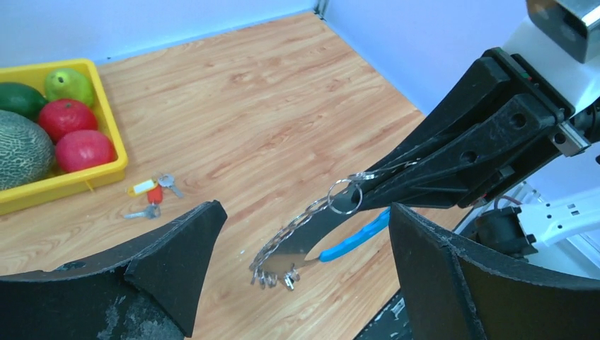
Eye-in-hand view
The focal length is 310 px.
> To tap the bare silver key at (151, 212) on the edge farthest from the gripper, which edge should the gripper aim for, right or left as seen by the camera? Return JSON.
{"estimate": "left"}
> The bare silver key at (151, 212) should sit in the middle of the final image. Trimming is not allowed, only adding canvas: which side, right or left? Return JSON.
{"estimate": "left"}
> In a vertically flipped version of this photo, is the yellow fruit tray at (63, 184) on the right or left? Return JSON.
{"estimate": "left"}
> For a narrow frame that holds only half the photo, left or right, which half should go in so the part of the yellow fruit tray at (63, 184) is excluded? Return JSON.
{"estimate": "right"}
